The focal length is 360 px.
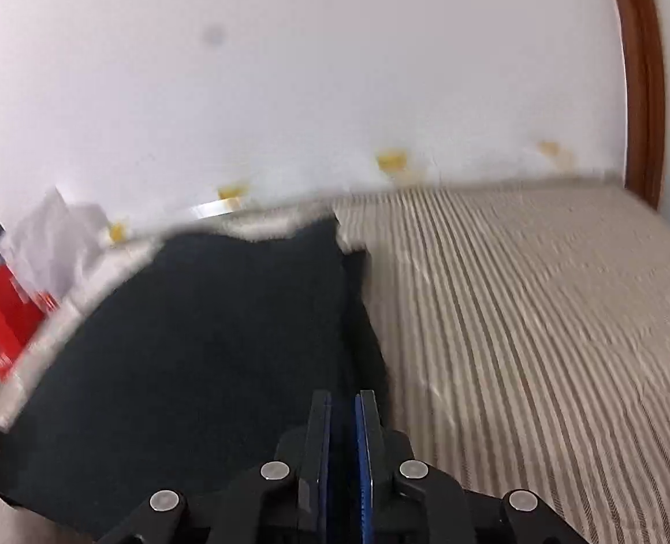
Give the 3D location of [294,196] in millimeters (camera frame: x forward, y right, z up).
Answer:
(528, -59, 114)

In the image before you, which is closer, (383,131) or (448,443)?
(448,443)

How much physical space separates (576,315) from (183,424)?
0.278 meters

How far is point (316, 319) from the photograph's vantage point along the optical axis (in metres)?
0.233

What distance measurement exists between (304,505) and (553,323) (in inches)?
9.29

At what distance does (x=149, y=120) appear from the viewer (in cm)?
51.1

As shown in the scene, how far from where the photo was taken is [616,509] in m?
0.107

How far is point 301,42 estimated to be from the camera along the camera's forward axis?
0.447 metres

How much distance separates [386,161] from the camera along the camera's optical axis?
0.535 meters

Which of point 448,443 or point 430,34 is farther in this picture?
point 430,34

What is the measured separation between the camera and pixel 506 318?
0.248m

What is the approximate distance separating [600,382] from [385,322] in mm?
166

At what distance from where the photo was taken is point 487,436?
0.566 ft

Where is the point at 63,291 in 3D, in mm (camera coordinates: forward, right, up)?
(551, -522, -23)

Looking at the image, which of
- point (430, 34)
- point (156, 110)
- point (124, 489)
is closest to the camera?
point (124, 489)

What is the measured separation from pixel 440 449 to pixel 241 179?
1.662 ft

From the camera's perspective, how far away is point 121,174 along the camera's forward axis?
1.842 ft

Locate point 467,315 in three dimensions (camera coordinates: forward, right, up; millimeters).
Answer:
(260, 101, -31)

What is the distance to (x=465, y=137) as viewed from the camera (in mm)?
506

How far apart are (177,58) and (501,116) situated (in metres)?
0.507

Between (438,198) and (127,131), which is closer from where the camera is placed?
(438,198)

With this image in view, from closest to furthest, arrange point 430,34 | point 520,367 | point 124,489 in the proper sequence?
point 124,489 < point 520,367 < point 430,34

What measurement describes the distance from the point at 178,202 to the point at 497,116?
21.33 inches
